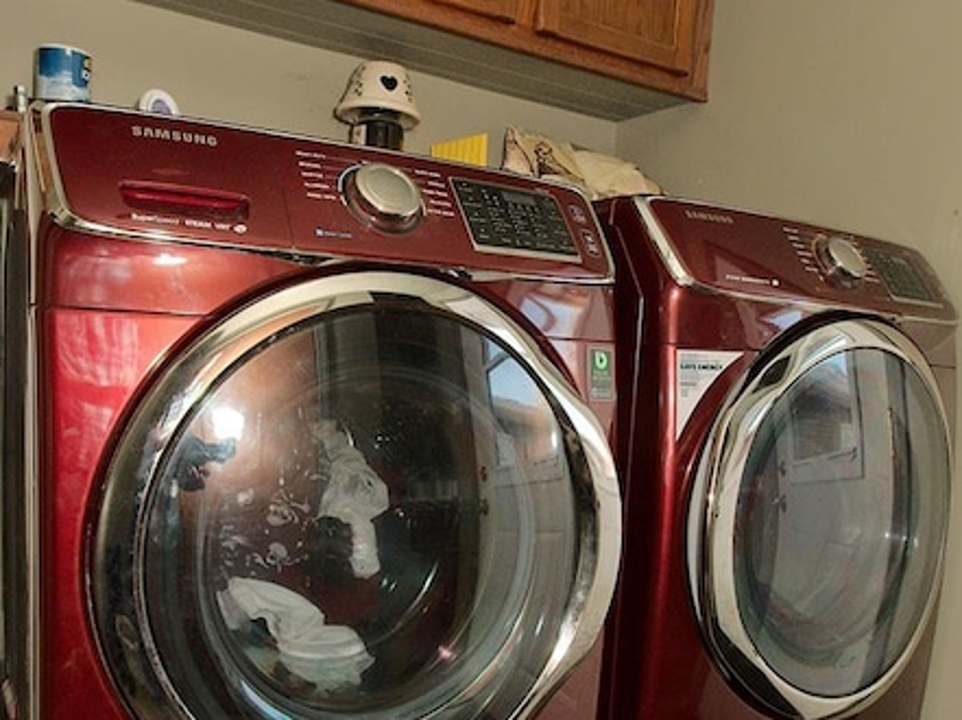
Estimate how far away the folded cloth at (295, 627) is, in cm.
109.9
